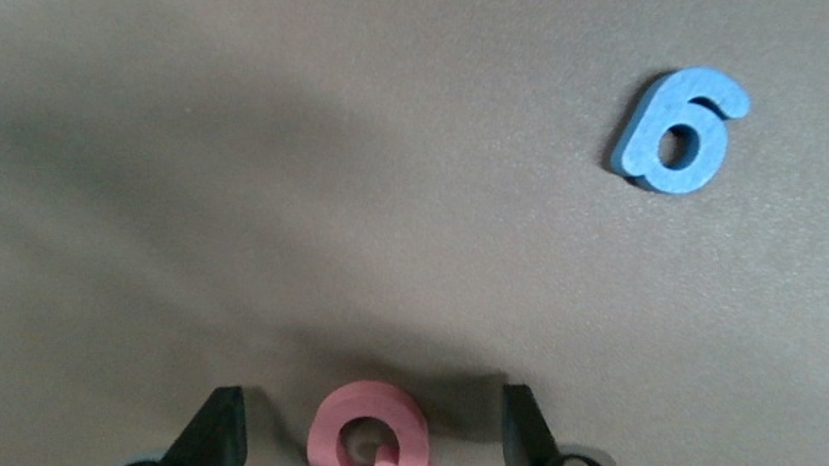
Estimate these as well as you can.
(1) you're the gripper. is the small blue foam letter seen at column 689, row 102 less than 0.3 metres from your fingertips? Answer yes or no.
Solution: yes
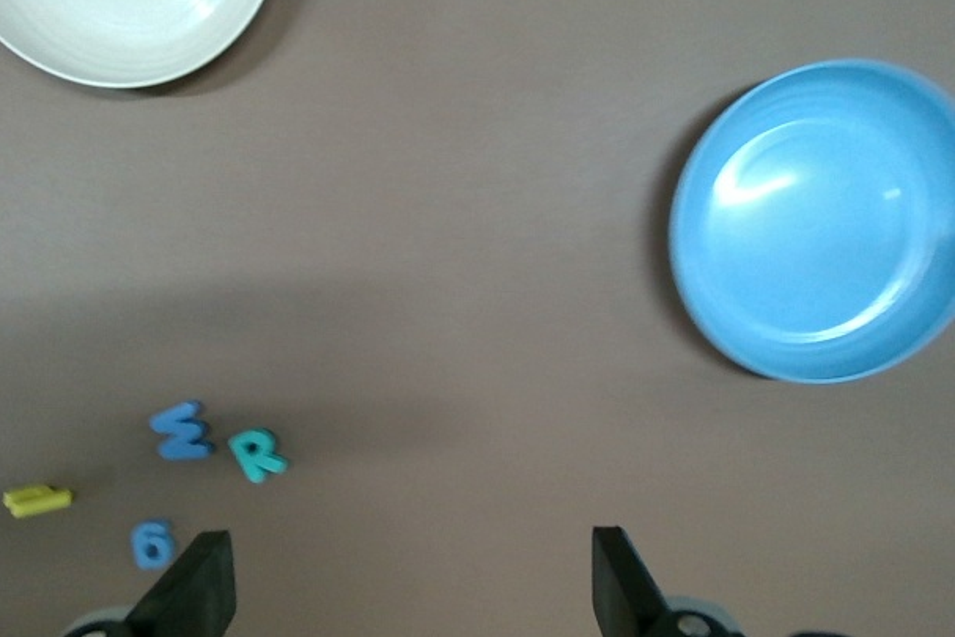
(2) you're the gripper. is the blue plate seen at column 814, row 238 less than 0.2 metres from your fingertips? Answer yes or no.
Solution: no
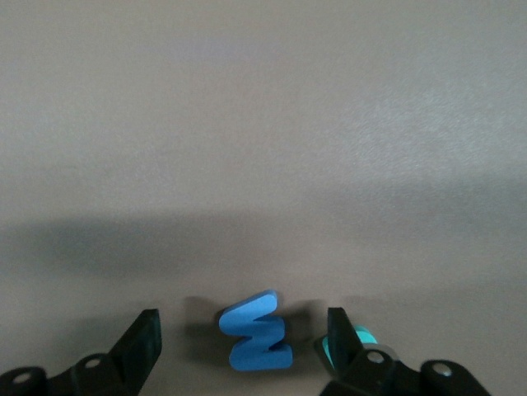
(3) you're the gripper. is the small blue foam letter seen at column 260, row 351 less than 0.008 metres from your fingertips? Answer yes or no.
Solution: no
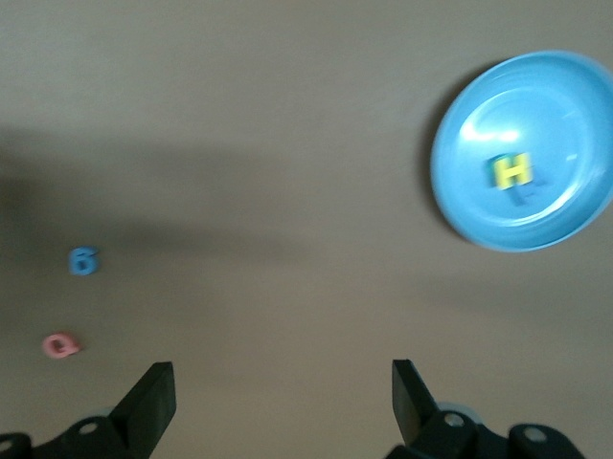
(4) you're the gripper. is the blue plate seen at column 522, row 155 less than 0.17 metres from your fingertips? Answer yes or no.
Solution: no
